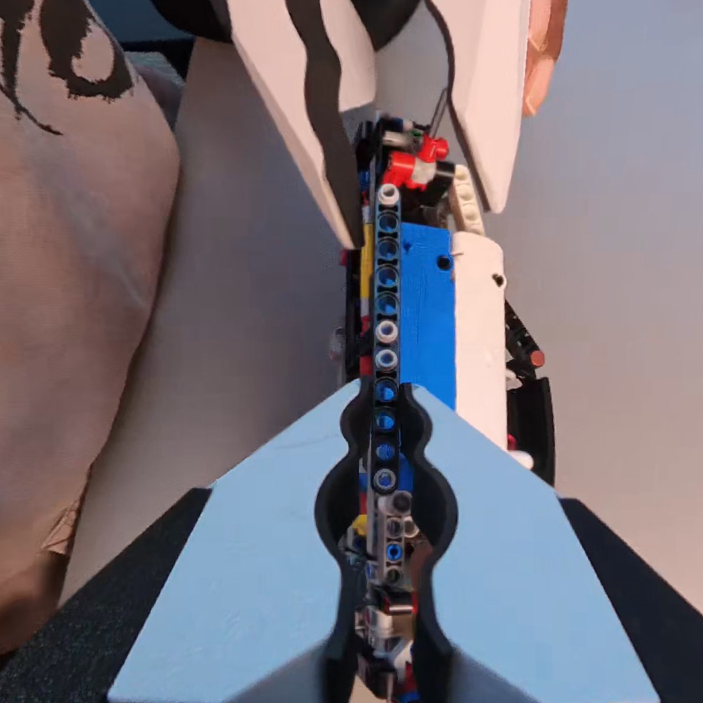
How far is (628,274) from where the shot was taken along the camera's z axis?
261mm

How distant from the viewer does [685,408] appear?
0.779 ft

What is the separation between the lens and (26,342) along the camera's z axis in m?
0.294

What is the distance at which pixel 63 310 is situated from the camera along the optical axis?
0.306 m

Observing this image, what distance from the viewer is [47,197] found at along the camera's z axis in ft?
0.970

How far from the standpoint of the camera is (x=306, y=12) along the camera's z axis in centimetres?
16.7

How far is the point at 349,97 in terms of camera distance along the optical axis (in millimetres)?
195
